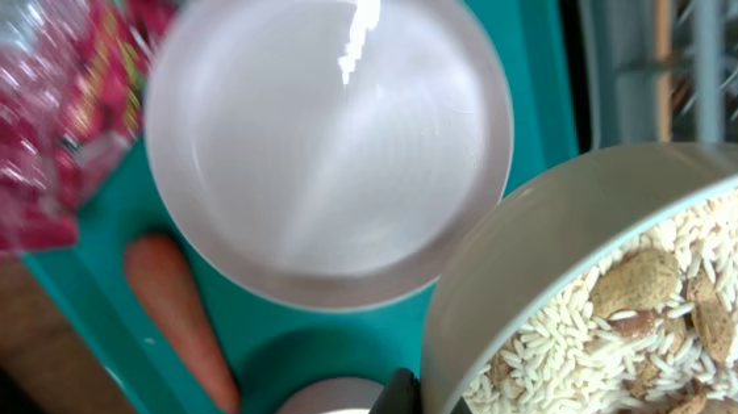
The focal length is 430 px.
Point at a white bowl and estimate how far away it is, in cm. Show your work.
Location: (332, 136)
Edge pixels: (149, 155), (511, 155)
Apparent size = 511 - 149 = 362 px
Physical size: about 18.9 cm
Depth = focal length * physical size / apparent size = 430 * 18.9 / 362 = 22.5 cm
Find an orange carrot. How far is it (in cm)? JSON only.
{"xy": [159, 275], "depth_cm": 22.7}
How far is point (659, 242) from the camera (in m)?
0.110
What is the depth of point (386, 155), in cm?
24.8
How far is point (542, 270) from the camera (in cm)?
7.0
